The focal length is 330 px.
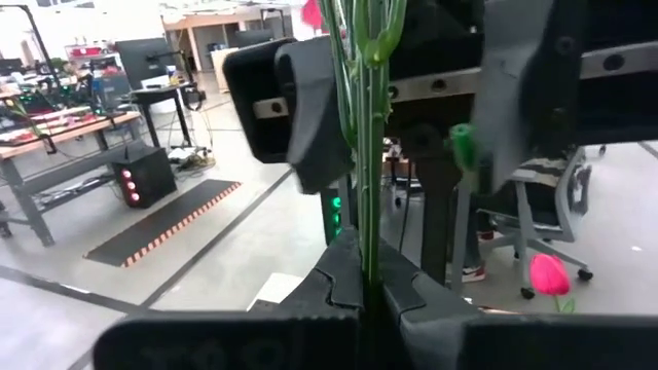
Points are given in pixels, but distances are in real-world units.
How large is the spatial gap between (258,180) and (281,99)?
371.5 cm

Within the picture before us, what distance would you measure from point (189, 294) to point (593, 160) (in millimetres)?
3866

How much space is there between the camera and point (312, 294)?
0.209 feet

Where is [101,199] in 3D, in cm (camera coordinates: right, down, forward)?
(-258.1, 13.7, 369.9)

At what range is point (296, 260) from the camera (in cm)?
238.7

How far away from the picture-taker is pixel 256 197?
11.121 ft

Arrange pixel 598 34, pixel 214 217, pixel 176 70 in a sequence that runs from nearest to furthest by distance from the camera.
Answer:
pixel 598 34 → pixel 214 217 → pixel 176 70

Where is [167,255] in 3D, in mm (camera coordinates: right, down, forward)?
(-1289, 532, 2599)

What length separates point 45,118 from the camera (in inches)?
122.00

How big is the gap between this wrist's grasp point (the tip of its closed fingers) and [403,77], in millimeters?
86

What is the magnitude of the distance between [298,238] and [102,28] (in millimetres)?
4107

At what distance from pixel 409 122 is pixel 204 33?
604.4 centimetres

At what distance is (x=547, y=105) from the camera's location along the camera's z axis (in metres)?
0.125

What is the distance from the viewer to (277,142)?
19.3 centimetres

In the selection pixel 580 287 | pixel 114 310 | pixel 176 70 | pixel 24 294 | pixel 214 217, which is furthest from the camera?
pixel 176 70

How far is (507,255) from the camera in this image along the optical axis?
6.944 feet

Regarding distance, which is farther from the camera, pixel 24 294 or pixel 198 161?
pixel 198 161

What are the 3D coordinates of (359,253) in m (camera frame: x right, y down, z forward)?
(0.007, 0.017, 0.086)

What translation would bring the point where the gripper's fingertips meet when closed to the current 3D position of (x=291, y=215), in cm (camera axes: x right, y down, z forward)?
(-36.5, 22.8, 287.2)

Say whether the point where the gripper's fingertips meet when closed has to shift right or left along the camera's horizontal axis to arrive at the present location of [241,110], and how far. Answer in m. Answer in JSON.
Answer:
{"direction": "left", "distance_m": 0.059}

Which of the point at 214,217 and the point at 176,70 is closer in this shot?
the point at 214,217

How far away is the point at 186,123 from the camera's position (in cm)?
475.4

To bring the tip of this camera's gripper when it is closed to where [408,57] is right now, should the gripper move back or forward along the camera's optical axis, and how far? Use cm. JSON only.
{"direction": "forward", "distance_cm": 4.2}

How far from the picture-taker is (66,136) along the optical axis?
295.2 cm

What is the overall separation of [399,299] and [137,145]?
13.704 ft

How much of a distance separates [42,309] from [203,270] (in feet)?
3.355

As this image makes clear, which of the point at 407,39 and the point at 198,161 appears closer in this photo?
the point at 407,39
